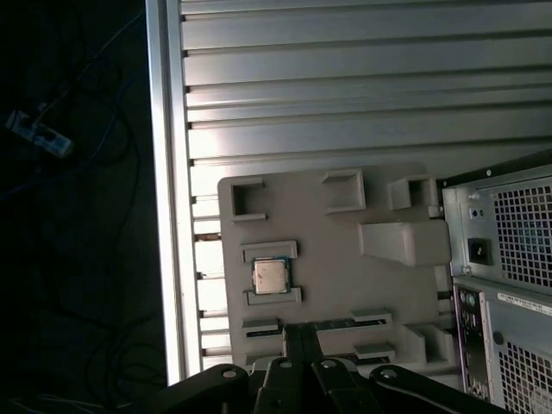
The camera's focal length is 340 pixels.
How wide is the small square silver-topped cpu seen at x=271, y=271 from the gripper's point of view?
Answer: 3.4 centimeters
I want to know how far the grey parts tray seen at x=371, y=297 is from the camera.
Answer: 35.3 centimeters
